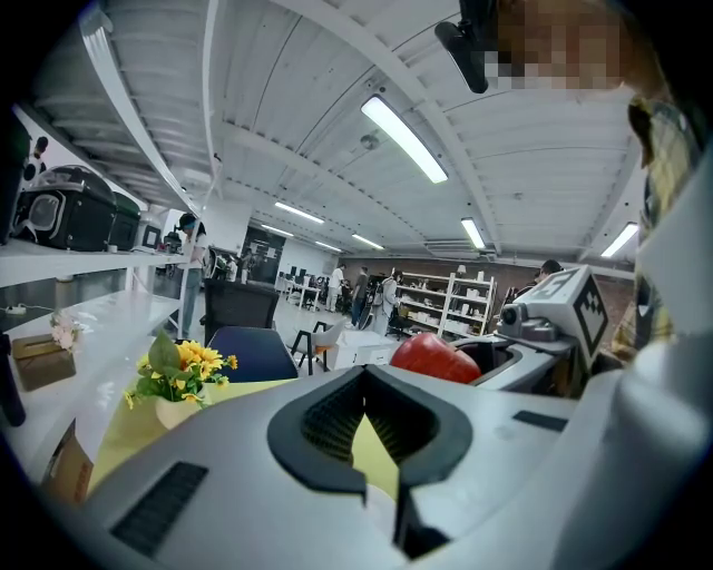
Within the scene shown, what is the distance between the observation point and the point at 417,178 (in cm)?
226.3

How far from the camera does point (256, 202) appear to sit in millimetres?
4245

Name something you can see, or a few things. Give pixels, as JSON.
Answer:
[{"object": "apple", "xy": [446, 360]}]

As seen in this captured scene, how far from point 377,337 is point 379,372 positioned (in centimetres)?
253.7

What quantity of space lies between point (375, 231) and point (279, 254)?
9.642ft

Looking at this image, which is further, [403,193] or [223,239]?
[223,239]

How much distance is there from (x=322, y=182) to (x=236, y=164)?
1928mm

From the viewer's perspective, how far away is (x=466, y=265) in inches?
159.84

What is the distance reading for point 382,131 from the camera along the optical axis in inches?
61.62

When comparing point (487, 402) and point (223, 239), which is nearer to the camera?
point (487, 402)

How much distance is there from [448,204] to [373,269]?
314.2 centimetres

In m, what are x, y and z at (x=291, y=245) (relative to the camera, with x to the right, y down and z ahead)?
(-1.975, -1.125, 4.678)

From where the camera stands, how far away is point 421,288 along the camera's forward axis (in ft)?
15.05

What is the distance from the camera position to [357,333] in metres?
2.46

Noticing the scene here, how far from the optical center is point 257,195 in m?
3.78

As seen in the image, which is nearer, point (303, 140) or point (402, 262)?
point (303, 140)

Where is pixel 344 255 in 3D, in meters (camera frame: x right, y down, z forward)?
(-0.463, -0.942, 5.527)

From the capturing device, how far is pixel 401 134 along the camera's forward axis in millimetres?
1198
